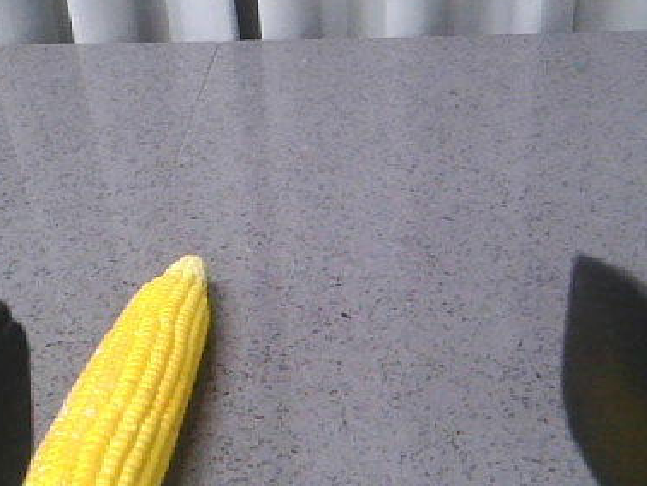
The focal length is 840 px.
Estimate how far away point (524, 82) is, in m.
0.67
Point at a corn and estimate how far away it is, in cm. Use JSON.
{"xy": [98, 468], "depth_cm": 31.9}
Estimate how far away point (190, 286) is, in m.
0.42
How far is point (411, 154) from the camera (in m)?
0.59
